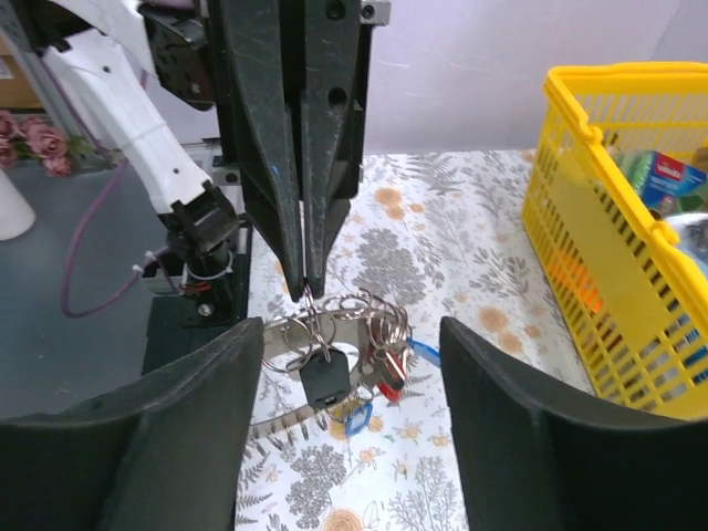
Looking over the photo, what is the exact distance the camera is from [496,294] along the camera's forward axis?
62.5 centimetres

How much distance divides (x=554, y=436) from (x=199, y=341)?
0.563 meters

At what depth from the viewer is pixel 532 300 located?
2.037 feet

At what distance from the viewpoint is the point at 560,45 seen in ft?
2.476

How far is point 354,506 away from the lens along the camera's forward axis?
1.481 ft

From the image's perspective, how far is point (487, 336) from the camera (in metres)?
0.581

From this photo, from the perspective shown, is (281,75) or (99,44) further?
(99,44)

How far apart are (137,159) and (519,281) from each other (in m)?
0.530

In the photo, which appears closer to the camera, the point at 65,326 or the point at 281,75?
the point at 281,75

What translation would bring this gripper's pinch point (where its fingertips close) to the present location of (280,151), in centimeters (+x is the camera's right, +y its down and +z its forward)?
(-2.8, -6.6, 2.3)

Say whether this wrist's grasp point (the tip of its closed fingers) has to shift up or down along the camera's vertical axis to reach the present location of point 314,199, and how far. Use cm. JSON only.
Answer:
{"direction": "up", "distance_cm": 4.7}

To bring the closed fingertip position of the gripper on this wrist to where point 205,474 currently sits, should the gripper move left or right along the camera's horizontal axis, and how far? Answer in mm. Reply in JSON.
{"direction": "left", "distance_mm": 29}

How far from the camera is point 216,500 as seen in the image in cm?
9.6

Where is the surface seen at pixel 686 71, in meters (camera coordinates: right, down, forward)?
(0.432, -0.259, 0.560)

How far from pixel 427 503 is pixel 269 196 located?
0.397 m

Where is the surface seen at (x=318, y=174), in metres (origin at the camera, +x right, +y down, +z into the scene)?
(-0.014, -0.038, 0.173)

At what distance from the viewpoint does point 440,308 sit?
609mm

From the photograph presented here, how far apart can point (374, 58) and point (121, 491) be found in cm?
79.3

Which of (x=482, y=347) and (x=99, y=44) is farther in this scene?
(x=99, y=44)

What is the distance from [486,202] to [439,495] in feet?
1.565

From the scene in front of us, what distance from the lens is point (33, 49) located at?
41.1 cm

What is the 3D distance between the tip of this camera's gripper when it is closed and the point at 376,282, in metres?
0.487

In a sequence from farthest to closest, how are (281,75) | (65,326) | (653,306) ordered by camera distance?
(65,326) → (653,306) → (281,75)

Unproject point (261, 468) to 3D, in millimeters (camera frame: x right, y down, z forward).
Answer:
(-102, 217, 473)

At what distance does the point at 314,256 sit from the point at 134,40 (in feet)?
0.886

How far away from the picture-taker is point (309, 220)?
171 millimetres

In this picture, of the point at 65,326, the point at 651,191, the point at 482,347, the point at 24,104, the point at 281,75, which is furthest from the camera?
the point at 24,104
